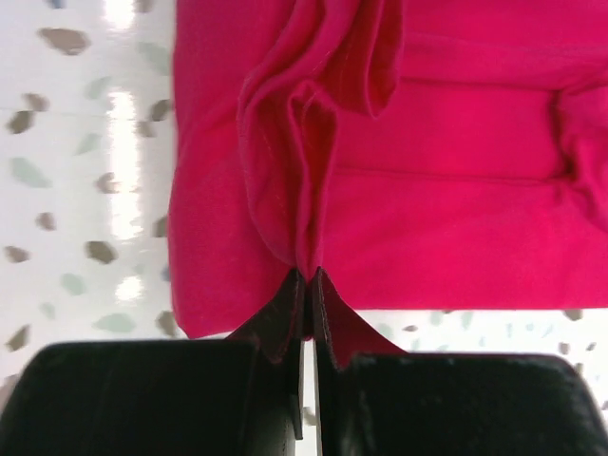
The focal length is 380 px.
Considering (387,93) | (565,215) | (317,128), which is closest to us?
(317,128)

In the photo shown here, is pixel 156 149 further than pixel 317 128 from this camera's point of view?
Yes

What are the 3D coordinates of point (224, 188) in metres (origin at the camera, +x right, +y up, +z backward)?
(-0.040, 0.021, -0.173)

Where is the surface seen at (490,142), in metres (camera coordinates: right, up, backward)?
(0.110, 0.057, -0.229)

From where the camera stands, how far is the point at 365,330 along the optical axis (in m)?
0.09

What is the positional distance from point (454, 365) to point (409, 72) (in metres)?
0.20

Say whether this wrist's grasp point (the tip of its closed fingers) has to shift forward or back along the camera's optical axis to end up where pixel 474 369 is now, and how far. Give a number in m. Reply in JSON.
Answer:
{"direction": "back", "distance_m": 0.117}

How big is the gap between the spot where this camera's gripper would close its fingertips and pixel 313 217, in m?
0.03

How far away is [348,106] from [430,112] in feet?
0.19

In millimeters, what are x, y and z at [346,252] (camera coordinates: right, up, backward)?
(21, -11, -225)

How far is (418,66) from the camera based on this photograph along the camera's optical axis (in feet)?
0.67

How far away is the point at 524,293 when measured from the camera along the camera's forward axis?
26.2 cm

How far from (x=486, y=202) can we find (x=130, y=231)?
0.21m

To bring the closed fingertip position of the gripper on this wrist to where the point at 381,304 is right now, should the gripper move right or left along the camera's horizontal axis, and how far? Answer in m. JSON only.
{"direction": "right", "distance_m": 0.046}

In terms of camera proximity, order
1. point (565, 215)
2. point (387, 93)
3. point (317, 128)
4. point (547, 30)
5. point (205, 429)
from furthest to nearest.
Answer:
1. point (565, 215)
2. point (547, 30)
3. point (387, 93)
4. point (317, 128)
5. point (205, 429)

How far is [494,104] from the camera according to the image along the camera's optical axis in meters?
0.22

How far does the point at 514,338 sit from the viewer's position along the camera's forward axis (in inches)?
10.94

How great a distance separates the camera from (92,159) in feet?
0.64

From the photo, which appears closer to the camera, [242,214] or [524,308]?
[242,214]

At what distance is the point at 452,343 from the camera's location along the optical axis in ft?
0.88

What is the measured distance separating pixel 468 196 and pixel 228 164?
0.15 m

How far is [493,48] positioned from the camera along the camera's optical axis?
20.7 centimetres

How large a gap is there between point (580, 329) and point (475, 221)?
0.14 meters

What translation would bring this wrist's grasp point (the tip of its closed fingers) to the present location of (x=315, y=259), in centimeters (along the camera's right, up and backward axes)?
(0.3, 0.7, -0.2)

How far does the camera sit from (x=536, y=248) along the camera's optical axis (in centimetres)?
25.3

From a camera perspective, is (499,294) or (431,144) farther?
(499,294)
